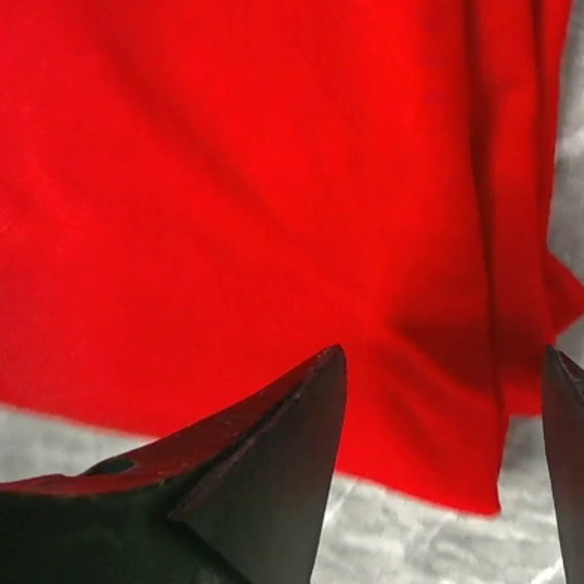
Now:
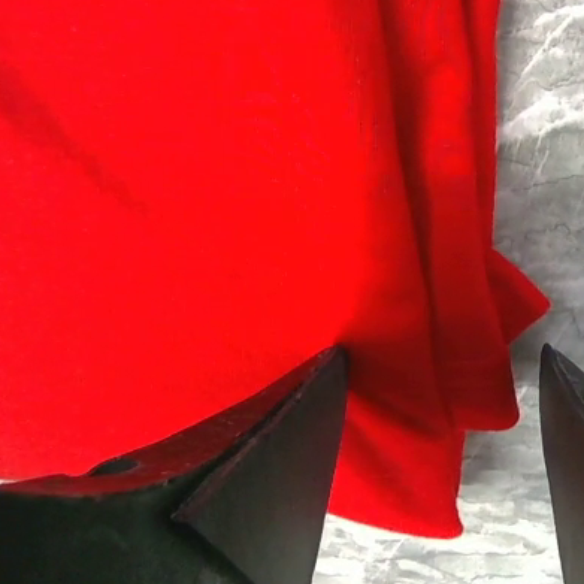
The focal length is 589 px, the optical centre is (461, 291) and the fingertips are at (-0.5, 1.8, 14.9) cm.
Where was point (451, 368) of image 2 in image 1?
[504, 358]
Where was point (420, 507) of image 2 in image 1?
[464, 489]
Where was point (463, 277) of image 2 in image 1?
[518, 273]
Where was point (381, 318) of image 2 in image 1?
[445, 310]
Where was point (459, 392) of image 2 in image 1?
[509, 380]
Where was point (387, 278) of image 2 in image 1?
[453, 274]
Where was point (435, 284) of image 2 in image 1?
[492, 279]
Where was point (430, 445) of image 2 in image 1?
[478, 429]
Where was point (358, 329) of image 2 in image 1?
[422, 318]
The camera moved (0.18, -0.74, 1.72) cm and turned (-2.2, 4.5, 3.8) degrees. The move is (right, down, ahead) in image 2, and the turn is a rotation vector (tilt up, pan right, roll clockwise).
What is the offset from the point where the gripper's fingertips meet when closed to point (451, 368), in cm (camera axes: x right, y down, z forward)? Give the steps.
Same point in image 1: (504, 358)
Lens distortion: small
Corrected for the turn = (504, 358) rotated by (2.2, -4.5, -3.8) degrees = (461, 334)
Shift in y = 334 - 368 = -34 px
Pixels from centre = 334 - 291 = 43 px
Depth = (focal length * move down - pixels from centre * move ahead) / shift = (589 * (-0.74) - 43 * 1.72) / (-34) = (-435.86 - 73.96) / (-34) = -509.82 / (-34) = 15.0 cm
Right of the camera = (x - centre x) * depth / focal length = (451 - 461) * 15.0 / 589 = -0.3 cm
Down from the camera = (y - centre y) * depth / focal length = (368 - 291) * 15.0 / 589 = 2.0 cm
From the fingertips = (right, down, depth) - fingertips = (-0.3, 2.0, 15.0) - (-0.5, 1.8, 14.9) = (0.2, 0.2, 0.1) cm
Between the fingers? yes
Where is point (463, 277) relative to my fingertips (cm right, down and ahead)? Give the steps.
Same point in image 1: (518, 273)
Lens distortion: small
Corrected for the turn = (518, 273) rotated by (2.2, -4.5, -3.8) degrees = (470, 248)
Shift in y = 248 - 277 = -29 px
Pixels from centre = 248 - 291 = -43 px
Depth = (focal length * move down - pixels from centre * move ahead) / shift = (589 * (-0.74) - (-43) * 1.72) / (-29) = (-435.86 - (-73.96)) / (-29) = -361.9 / (-29) = 12.5 cm
Right of the camera = (x - centre x) * depth / focal length = (463 - 461) * 12.5 / 589 = 0.0 cm
Down from the camera = (y - centre y) * depth / focal length = (277 - 291) * 12.5 / 589 = -0.3 cm
From the fingertips = (right, down, depth) - fingertips = (0.0, -0.3, 12.5) - (-0.5, 1.8, 14.9) = (0.5, -2.1, -2.4) cm
Between the fingers? no
